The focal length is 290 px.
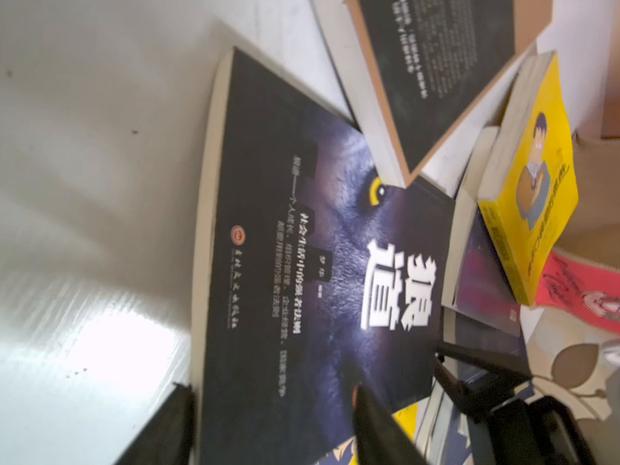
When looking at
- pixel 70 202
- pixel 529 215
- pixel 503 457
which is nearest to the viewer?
pixel 70 202

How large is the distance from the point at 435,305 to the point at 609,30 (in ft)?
1.485

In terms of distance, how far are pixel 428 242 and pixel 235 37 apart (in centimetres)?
17.7

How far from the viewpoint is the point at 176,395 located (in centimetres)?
8.1

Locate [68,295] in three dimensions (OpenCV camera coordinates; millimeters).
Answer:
(-89, 22, 95)

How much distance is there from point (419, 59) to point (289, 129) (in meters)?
0.090

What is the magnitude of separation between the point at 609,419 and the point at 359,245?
2.605ft

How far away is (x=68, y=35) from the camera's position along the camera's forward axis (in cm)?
7.9

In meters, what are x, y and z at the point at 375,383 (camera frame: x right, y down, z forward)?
(0.039, 0.086, 0.178)

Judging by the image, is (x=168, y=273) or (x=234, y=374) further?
(x=168, y=273)

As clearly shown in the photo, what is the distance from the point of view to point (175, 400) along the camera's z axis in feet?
0.259

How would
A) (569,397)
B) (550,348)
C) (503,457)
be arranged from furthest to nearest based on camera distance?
(550,348), (569,397), (503,457)

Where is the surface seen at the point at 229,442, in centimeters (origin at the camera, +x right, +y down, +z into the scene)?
(-2.8, 6.8, 9.5)

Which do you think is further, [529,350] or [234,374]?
[529,350]

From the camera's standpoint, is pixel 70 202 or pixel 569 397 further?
pixel 569 397

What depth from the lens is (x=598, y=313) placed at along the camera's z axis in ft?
1.555

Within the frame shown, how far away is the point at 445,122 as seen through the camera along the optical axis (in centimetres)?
18.1

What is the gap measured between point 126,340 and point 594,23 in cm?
55.3

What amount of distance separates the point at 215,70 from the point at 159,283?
0.279 feet

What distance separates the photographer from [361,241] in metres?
0.158

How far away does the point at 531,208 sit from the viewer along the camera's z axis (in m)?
0.311

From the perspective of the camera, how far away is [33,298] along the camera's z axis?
0.088 meters

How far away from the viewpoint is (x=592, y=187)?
0.431 metres
